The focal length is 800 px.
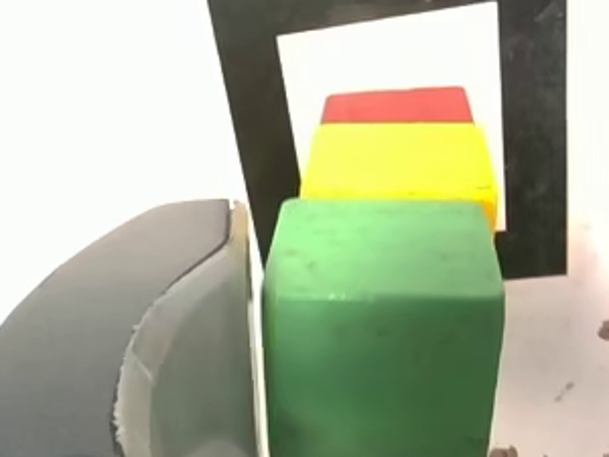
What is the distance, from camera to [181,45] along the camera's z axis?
0.770 feet

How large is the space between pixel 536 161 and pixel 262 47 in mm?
87

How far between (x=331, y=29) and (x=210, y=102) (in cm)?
4.2

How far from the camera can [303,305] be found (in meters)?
0.11

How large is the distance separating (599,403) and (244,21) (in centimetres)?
17.4

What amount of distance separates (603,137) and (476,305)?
0.14m

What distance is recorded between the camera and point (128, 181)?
0.840 feet

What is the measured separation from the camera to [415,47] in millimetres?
229

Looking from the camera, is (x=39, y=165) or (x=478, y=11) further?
(x=39, y=165)

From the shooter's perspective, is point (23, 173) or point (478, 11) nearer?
point (478, 11)

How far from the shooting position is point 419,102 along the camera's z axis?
0.737ft

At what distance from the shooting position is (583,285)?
257mm

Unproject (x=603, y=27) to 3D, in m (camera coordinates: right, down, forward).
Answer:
(0.080, -0.053, 0.222)

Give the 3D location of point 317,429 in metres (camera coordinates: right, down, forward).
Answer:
(0.002, 0.030, 0.117)

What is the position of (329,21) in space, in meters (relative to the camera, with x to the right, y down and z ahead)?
(0.007, -0.058, 0.228)

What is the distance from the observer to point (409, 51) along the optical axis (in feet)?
0.75

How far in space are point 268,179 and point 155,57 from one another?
0.166 ft

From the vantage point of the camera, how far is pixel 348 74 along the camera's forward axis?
0.768 ft

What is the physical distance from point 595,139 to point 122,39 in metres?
0.14

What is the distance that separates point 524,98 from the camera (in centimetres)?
23.3
